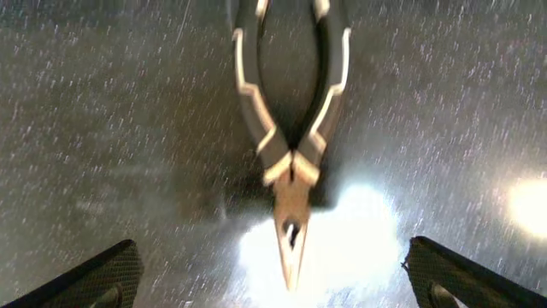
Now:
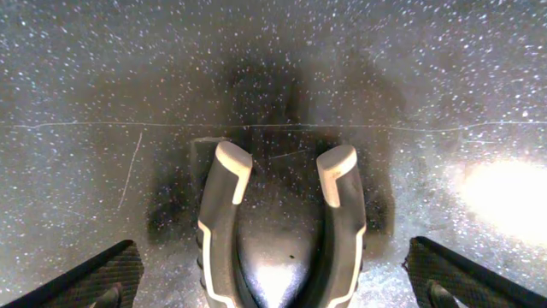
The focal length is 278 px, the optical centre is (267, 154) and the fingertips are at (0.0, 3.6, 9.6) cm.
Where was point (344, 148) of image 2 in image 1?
out of view
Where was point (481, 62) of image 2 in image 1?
out of view
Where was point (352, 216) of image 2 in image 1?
[339, 21]
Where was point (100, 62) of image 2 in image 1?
out of view
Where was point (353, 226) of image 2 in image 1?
[340, 28]
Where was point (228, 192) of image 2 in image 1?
[252, 3]
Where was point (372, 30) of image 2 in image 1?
out of view
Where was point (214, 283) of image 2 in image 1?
[245, 71]
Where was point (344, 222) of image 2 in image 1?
[333, 25]
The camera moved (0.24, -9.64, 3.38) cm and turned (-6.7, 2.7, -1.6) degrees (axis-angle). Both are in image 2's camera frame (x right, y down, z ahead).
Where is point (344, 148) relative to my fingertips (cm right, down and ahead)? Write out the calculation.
In image 1: out of view, so can't triangulate
Depth ~ 9.0 cm
Right of the camera = (x - centre x) * depth / focal length = (344 - 267) * 9.0 / 278 = 2.5 cm
Down from the camera = (y - centre y) * depth / focal length = (148 - 154) * 9.0 / 278 = -0.2 cm
Offset = (right, down, depth) - fingertips = (2.5, -0.2, 9.0) - (0.0, 3.6, 9.6) = (2.5, -3.8, -0.6) cm
Between the fingers? no
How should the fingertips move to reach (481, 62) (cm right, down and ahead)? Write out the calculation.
In image 1: out of view, so can't triangulate
Depth ~ 9.4 cm
Right of the camera = (x - centre x) * depth / focal length = (481 - 267) * 9.4 / 278 = 7.2 cm
Down from the camera = (y - centre y) * depth / focal length = (62 - 154) * 9.4 / 278 = -3.1 cm
Offset = (right, down, depth) - fingertips = (7.2, -3.1, 9.4) - (0.0, 3.6, 9.6) = (7.2, -6.7, -0.2) cm
Between the fingers? no
